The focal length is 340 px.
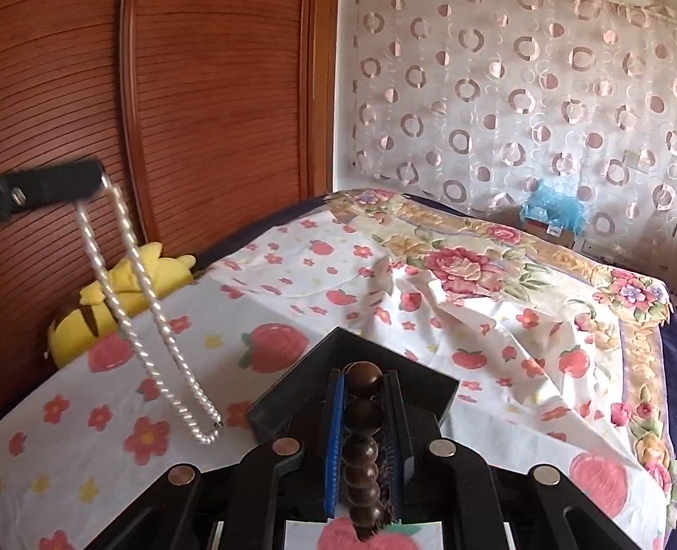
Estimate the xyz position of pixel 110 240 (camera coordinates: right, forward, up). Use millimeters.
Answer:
(-628, 778, 105)

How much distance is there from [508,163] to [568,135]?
1.305 feet

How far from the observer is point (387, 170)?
213.6 cm

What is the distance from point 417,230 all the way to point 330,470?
3.987ft

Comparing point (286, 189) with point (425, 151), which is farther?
point (425, 151)

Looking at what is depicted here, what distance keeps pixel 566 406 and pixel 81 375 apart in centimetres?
71.6

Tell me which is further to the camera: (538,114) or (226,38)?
(538,114)

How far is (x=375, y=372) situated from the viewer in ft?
0.371

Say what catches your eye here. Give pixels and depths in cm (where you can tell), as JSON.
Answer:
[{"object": "wooden wardrobe", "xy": [144, 92], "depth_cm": 68.1}, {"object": "black open box", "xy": [310, 375], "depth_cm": 29.7}, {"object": "pearl necklace", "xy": [150, 306]}, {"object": "dark brown wooden bead string", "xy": [363, 456]}]

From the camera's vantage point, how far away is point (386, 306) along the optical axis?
78.9 centimetres

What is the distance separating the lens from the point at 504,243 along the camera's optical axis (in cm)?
114.4

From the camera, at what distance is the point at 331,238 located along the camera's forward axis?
109.0 cm

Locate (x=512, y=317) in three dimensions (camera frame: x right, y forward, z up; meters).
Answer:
(0.448, 0.794, -0.107)

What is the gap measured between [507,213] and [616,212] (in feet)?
2.205

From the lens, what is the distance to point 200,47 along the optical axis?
29.56 inches

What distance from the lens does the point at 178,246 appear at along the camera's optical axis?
37.50 inches

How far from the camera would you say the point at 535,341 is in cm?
71.8

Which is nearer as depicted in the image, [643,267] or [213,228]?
[213,228]
